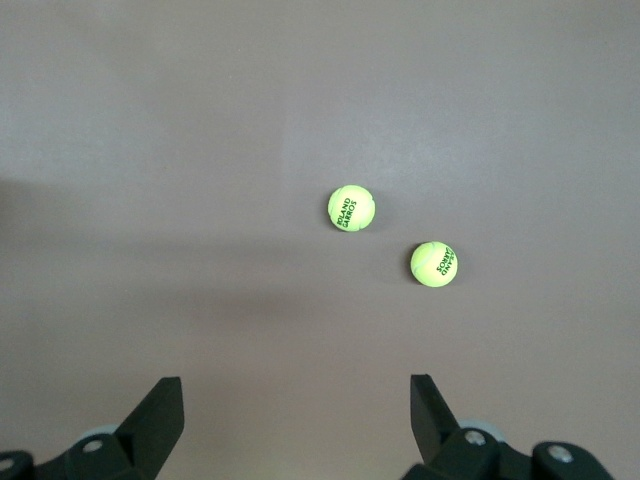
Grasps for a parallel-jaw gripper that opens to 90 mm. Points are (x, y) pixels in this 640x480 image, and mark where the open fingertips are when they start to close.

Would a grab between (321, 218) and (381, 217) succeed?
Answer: Yes

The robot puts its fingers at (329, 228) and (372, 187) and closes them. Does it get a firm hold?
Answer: Yes

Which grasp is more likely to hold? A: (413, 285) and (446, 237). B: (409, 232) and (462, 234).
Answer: A

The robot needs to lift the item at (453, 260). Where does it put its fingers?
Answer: [[414, 285], [450, 240]]

